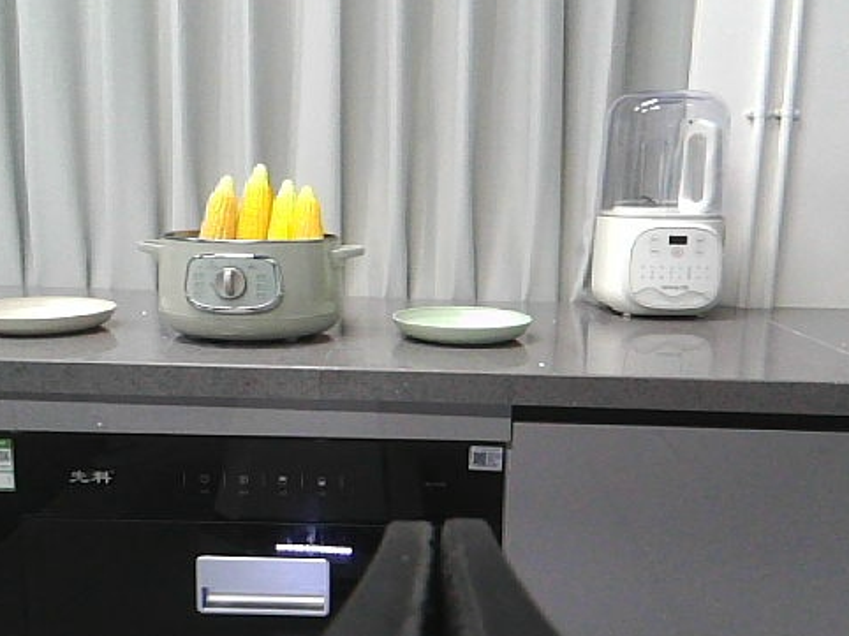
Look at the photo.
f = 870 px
Estimate the true distance between the white plate at (14, 316) and the white blender at (657, 235). Use feet. A rough figure will do. -> 3 feet.
Tell me how far into the scene the white blender at (657, 235) sits, measured from the camera. Use feet. A rough figure will do. -> 5 feet.
how far away is the white plate at (14, 316) from the camera in this shot
Use feet. A rough figure will do. -> 4 feet.
